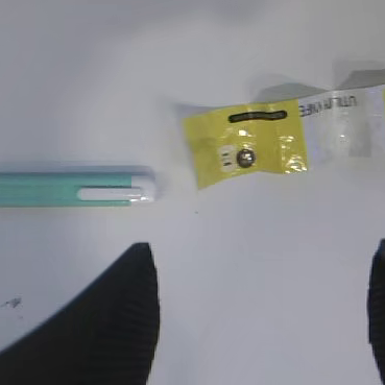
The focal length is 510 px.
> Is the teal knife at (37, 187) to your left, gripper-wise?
yes
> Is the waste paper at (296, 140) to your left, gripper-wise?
no
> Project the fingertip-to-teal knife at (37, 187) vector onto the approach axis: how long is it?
around 12.0 centimeters
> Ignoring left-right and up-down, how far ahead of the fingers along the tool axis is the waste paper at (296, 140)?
around 14.9 centimeters
